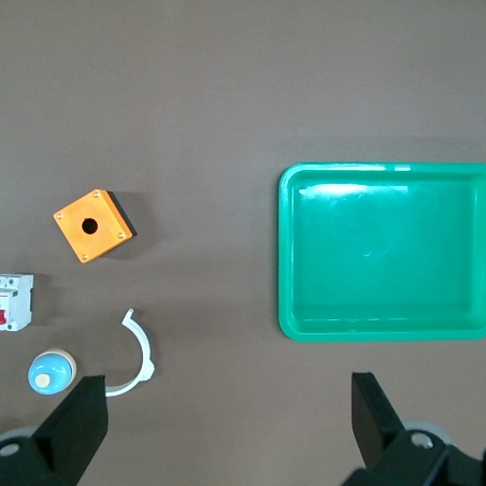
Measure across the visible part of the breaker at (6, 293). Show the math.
Physical size ≈ 7.7 cm
Edges: (6, 274), (6, 330)
Size in pixels = 330 - 274 = 56 px
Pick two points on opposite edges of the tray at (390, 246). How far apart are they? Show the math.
Physical size ≈ 26.0 cm
Edges: (390, 163), (390, 340)
Size in pixels = 340 - 163 = 177 px
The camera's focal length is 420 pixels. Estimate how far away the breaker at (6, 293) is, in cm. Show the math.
Distance from the camera = focal length * physical size / size in pixels = 420 * 7.7 / 56 = 57.8 cm
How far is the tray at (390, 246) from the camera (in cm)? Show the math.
Distance from the camera = focal length * physical size / size in pixels = 420 * 26.0 / 177 = 61.7 cm
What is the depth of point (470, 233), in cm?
63.8
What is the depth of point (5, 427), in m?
0.632
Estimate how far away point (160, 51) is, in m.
0.612
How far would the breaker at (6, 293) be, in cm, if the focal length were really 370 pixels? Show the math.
Distance from the camera = focal length * physical size / size in pixels = 370 * 7.7 / 56 = 50.9 cm
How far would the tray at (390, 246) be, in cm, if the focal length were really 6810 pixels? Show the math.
Distance from the camera = focal length * physical size / size in pixels = 6810 * 26.0 / 177 = 1000.3 cm
